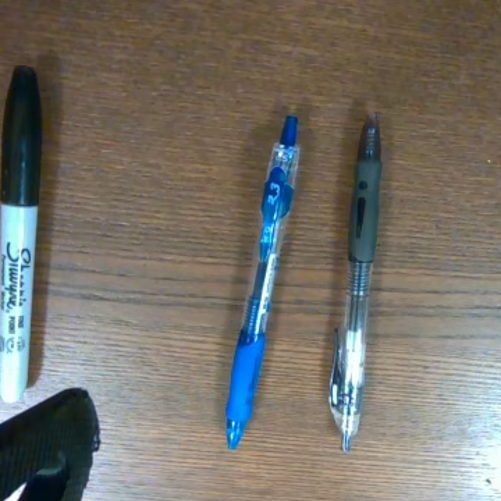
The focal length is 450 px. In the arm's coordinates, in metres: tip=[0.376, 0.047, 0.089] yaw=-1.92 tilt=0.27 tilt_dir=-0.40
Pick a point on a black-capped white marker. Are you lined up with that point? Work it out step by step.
Black-capped white marker: pixel (20, 162)
Spot straight below the gripper: (313, 286)
Error right in the image ≈ -0.110 m
Error up in the image ≈ 0.050 m
Image right, in the arm's axes = (cos(yaw), sin(yaw)) = (cos(-1.92), sin(-1.92)) = (-0.342, -0.940)
Image up, in the arm's axes = (-sin(yaw), cos(yaw)) = (0.940, -0.342)
Move = error right × image right + error up × image up = -0.110 × (-0.342, -0.940) + 0.050 × (0.940, -0.342) = (0.085, 0.086) m
Goal = tip + move = (0.376, 0.047) + (0.085, 0.086) = (0.461, 0.133) m
Distance to move = √(0.085² + 0.086²) = 0.121 m
Lined up (within 0.02 m)? 0.121 ≥ 0.02, so no
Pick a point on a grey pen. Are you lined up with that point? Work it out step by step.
Grey pen: pixel (348, 368)
Spot straight below the gripper: (313, 286)
Error right in the image ≈ 0.015 m
Error up in the image ≈ -0.034 m
Image right, in the arm's axes = (cos(yaw), sin(yaw)) = (cos(-1.92), sin(-1.92)) = (-0.342, -0.940)
Image up, in the arm's axes = (-sin(yaw), cos(yaw)) = (0.940, -0.342)
Move = error right × image right + error up × image up = 0.015 × (-0.342, -0.940) + (-0.034) × (0.940, -0.342) = (-0.037, -0.002) m
Goal = tip + move = (0.376, 0.047) + (-0.037, -0.002) = (0.339, 0.045) m
Distance to move = √((-0.037)² + (-0.002)²) = 0.037 m
Lined up (within 0.02 m)? 0.037 ≥ 0.02, so no
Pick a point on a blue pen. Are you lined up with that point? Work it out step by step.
Blue pen: pixel (285, 150)
Spot straight below the gripper: (313, 286)
Error right in the image ≈ -0.011 m
Error up in the image ≈ 0.056 m
Image right, in the arm's axes = (cos(yaw), sin(yaw)) = (cos(-1.92), sin(-1.92)) = (-0.342, -0.940)
Image up, in the arm's axes = (-sin(yaw), cos(yaw)) = (0.940, -0.342)
Move = error right × image right + error up × image up = -0.011 × (-0.342, -0.940) + 0.056 × (0.940, -0.342) = (0.056, -0.009) m
Goal = tip + move = (0.376, 0.047) + (0.056, -0.009) = (0.432, 0.038) m
Distance to move = √(0.056² + (-0.009)²) = 0.057 m
Lined up (within 0.02 m)? 0.057 ≥ 0.02, so no
